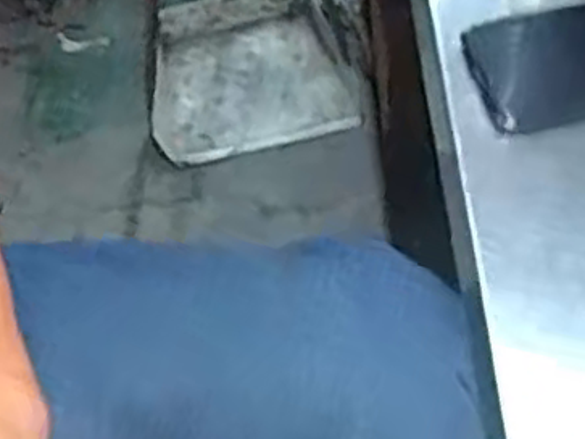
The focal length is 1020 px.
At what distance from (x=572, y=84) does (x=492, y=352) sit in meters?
0.181

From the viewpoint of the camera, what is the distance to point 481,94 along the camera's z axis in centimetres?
56.3

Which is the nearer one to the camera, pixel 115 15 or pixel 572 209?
pixel 572 209

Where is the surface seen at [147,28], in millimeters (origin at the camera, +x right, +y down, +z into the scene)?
(-251, -331, 1760)

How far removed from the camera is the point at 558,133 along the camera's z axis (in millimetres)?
554

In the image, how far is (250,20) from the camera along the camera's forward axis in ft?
6.230

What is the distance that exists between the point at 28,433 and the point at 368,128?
1318 mm

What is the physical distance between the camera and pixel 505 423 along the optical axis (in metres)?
0.443

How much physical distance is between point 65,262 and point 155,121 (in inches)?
51.28

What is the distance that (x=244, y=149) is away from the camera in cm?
170.0

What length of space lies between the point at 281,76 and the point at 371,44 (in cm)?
20.0

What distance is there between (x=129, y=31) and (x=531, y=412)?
1445 millimetres

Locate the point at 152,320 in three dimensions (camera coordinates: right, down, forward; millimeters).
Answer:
(-57, 41, 425)

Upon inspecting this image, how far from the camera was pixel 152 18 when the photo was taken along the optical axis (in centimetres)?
174.6

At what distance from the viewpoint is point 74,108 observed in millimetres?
1767

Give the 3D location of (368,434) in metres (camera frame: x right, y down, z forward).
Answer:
(0.028, 0.079, 0.383)

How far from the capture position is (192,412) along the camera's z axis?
1.277ft

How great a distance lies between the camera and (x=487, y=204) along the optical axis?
0.525 meters

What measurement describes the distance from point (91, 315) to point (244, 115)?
53.43 inches
